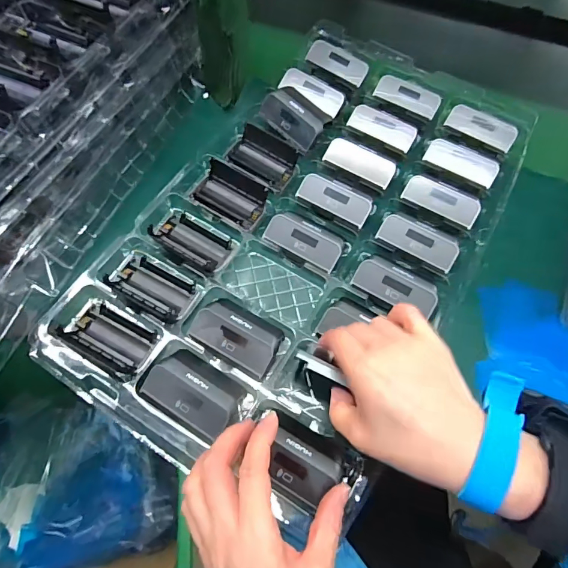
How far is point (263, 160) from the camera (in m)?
0.411
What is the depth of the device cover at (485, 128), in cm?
45.2
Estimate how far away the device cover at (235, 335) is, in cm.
34.0
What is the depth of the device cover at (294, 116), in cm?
44.6
